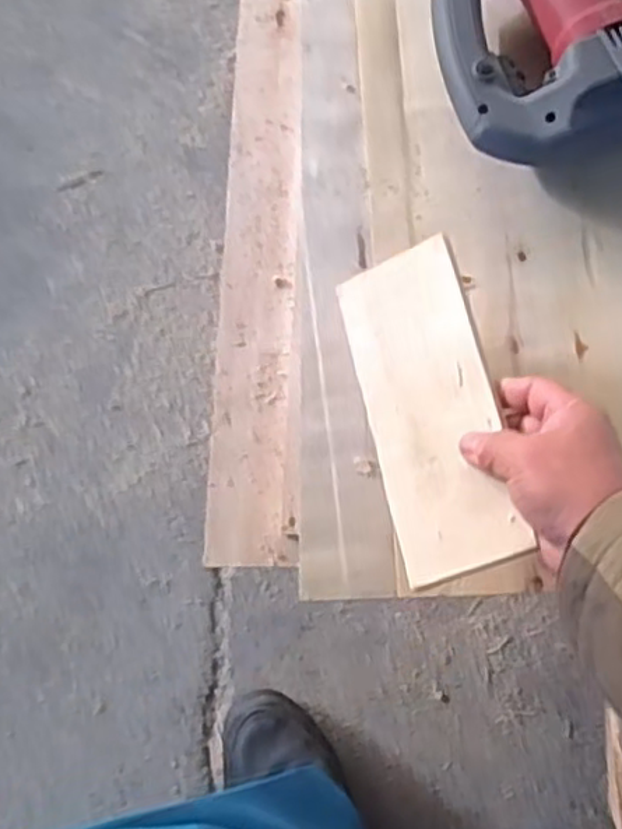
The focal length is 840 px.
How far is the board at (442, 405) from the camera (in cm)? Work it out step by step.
Opposite edges: (393, 257), (473, 573)
Actual size ≈ 21.5 cm
Apparent size = √((473 − 393)² + (573 − 257)²) = 326 px
Distance from the camera = focal length × actual size / apparent size = 840 × 21.5 / 326 = 55.4 cm
